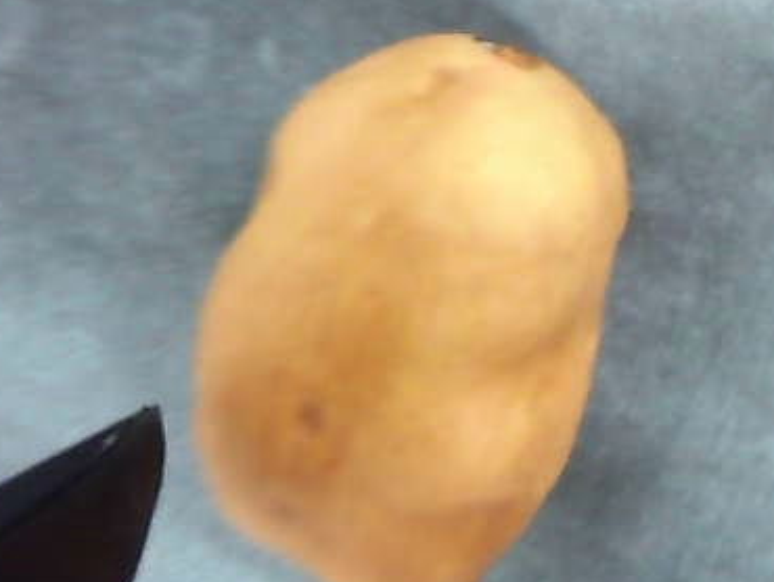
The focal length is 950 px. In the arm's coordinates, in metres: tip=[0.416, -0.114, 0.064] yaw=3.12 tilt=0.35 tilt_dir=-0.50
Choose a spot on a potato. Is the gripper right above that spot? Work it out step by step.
Potato: pixel (417, 319)
Where the gripper would land: (491, 427)
Offset right in the picture ≈ -0.009 m
Offset up in the picture ≈ 0.016 m
Picture right, in the arm's axes = (cos(yaw), sin(yaw)) = (cos(3.12), sin(3.12)) = (-1.000, 0.022)
Picture up, in the arm's axes = (-sin(yaw), cos(yaw)) = (-0.022, -1.000)
Move = offset right × picture right + offset up × picture up = -0.009 × (-1.000, 0.022) + 0.016 × (-0.022, -1.000) = (0.009, -0.016) m
Goal = tip + move = (0.416, -0.114) + (0.009, -0.016) = (0.425, -0.130) m
Length of the move = √(0.009² + (-0.016)²) = 0.018 m
Lined up (within 0.02 m)? 0.018 < 0.02, so yes
